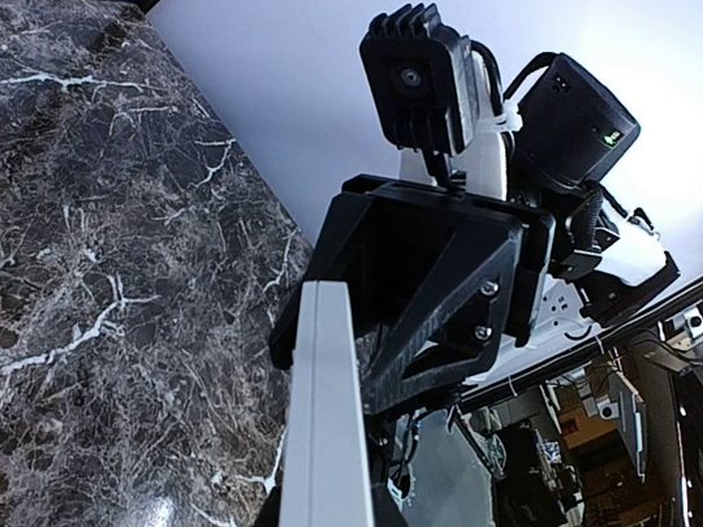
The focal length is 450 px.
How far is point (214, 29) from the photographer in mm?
670

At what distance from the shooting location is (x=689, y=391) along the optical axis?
12.913ft

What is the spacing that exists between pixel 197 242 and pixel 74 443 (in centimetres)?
27.0

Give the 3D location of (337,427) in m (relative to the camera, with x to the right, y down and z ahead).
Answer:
(-0.002, 0.032, 0.083)

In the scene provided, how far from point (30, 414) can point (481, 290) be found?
0.906 ft

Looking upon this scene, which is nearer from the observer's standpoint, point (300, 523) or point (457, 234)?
point (300, 523)

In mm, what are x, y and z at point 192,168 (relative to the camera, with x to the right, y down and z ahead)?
(-199, -120, 528)

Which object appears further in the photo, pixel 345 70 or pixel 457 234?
pixel 345 70

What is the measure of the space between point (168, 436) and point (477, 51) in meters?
0.34

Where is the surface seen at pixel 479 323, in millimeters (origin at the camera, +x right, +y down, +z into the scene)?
(52, 24, 175)

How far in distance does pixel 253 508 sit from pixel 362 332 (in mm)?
255

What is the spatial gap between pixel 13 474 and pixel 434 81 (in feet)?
1.00

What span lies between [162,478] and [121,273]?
0.582 ft

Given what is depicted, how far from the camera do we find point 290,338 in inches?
6.01

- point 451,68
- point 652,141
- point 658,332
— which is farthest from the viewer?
point 658,332

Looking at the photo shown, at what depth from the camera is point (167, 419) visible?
0.32 m

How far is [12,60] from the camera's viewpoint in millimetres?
318

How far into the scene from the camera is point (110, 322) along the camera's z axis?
1.051ft

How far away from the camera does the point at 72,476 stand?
8.98 inches

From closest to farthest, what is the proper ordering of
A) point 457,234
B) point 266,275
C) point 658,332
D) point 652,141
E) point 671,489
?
point 457,234
point 266,275
point 652,141
point 658,332
point 671,489

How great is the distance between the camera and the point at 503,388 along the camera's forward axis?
2.892ft

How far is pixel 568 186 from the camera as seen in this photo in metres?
0.23

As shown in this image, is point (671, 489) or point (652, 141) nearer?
point (652, 141)
